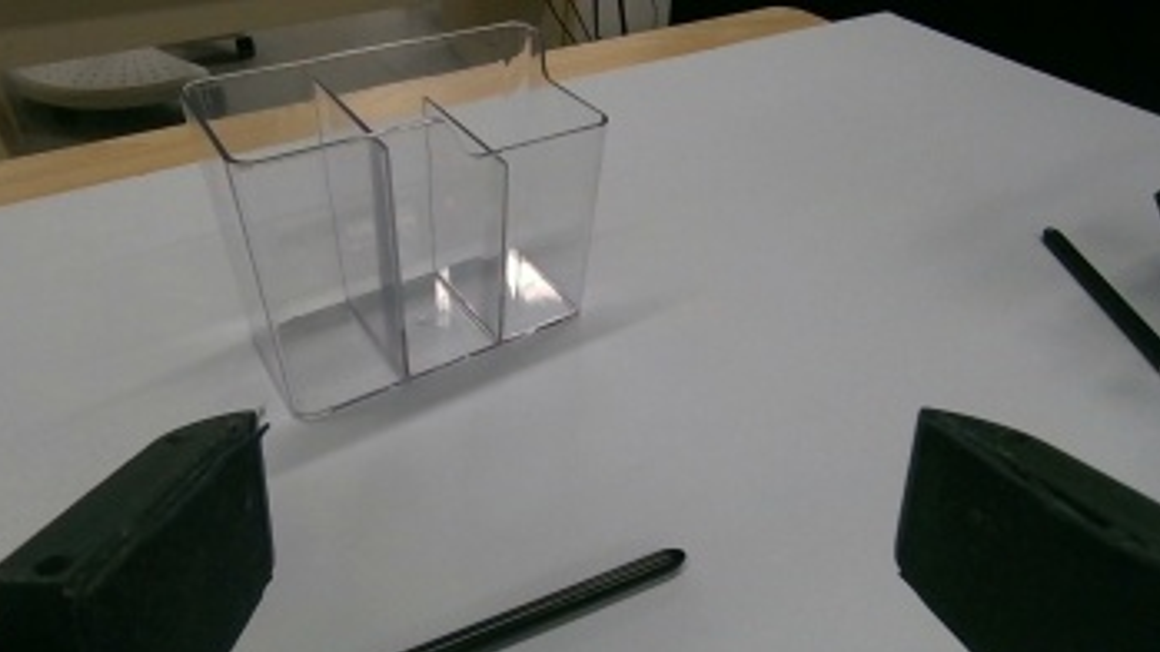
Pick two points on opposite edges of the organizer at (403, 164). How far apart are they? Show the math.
Real size ≈ 11.5 cm
Edges: (374, 48), (468, 357)
Size in the image = √((468 - 374)² + (357 - 48)²) = 323 px
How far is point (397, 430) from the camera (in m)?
0.258
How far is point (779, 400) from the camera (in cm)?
27.5
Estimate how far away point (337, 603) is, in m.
0.210
